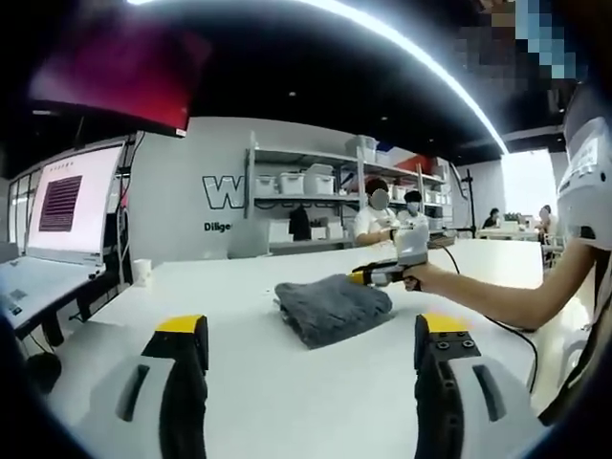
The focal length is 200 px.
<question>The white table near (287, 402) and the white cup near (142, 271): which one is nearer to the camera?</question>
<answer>the white table</answer>
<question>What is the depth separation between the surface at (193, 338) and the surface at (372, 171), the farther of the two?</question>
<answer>310.2 centimeters</answer>
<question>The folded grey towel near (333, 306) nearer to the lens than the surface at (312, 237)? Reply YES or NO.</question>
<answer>YES</answer>
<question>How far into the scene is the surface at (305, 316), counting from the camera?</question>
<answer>31.3 centimeters</answer>
